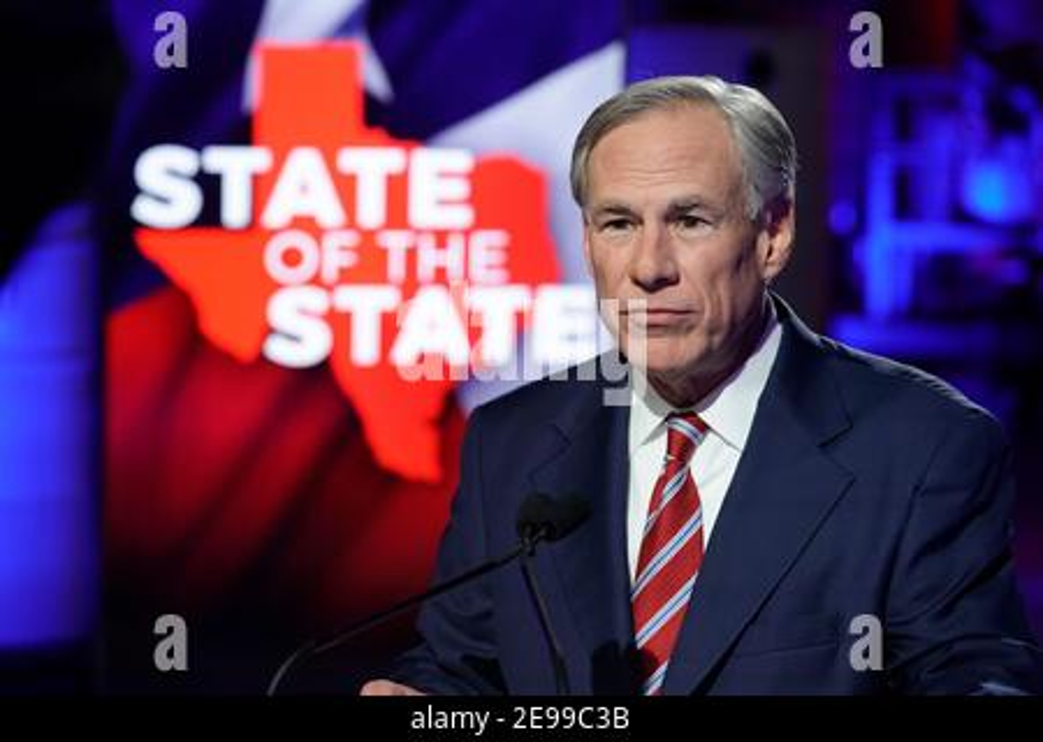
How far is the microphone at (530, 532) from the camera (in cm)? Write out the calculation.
Opposite edges: (270, 695), (576, 495)
Real span parallel to the image plane ≈ 26.7 cm
Span in pixels = √((576 - 270)² + (695 - 495)²) = 366 px
Focal length ≈ 4860 px
Distance from the camera = focal length × real span / span in pixels = 4860 × 26.7 / 366 = 354.5 cm
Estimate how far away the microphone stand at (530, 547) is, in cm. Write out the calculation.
Opposite edges: (533, 528), (558, 693)
Real span parallel to the image plane ≈ 12.1 cm
Span in pixels = √((558 - 533)² + (693 - 528)²) = 167 px
Distance from the camera = focal length × real span / span in pixels = 4860 × 12.1 / 167 = 352.1 cm
